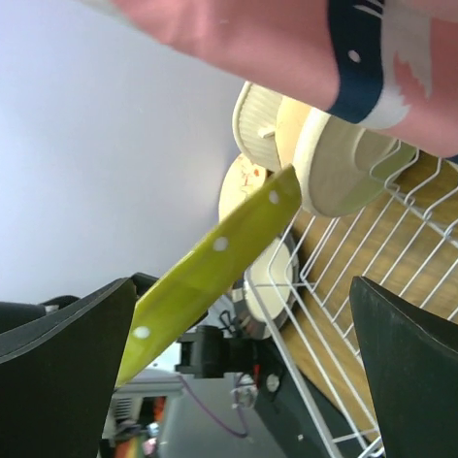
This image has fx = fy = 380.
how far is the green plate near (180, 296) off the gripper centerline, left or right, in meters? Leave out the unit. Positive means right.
-0.035
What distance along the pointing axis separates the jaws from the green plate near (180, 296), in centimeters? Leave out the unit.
2.9
